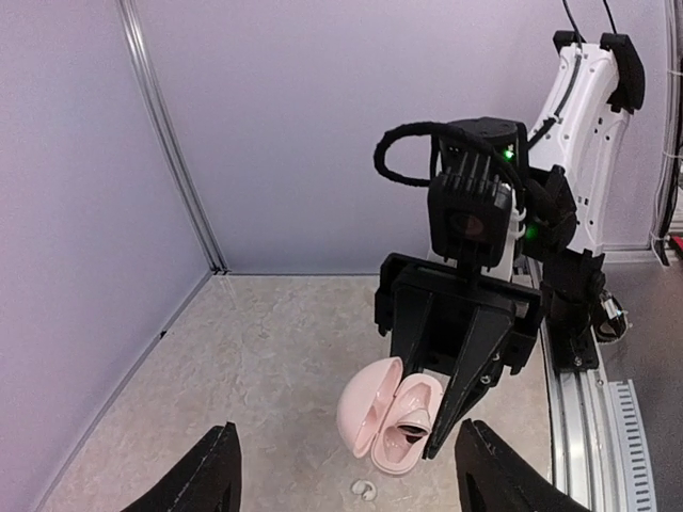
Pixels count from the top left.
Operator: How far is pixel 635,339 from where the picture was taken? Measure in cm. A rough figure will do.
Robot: 44 centimetres
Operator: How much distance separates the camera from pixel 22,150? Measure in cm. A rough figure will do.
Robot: 44 centimetres
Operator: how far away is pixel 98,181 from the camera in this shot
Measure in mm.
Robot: 605 millimetres
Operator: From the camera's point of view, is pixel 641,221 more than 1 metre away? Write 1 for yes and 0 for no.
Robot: 0
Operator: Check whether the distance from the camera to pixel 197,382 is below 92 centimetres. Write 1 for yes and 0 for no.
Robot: 1
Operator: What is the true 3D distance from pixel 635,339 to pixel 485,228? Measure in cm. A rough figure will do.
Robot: 51 centimetres
